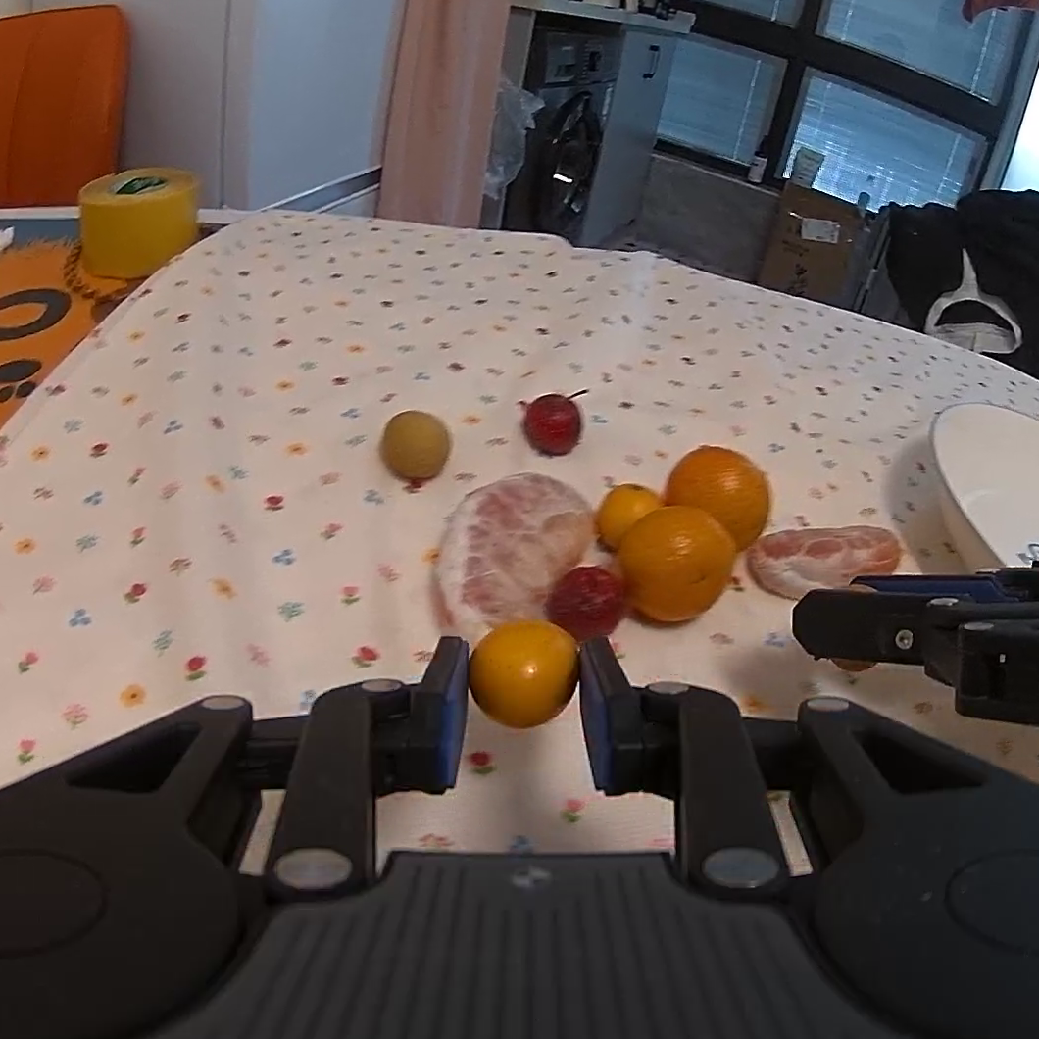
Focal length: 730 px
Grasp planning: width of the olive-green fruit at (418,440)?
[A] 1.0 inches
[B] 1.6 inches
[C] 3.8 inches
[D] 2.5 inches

A

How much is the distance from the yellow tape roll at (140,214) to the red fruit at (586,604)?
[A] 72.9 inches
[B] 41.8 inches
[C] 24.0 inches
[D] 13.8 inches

D

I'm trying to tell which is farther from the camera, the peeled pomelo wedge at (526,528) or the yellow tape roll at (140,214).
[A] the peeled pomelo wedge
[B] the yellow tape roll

B

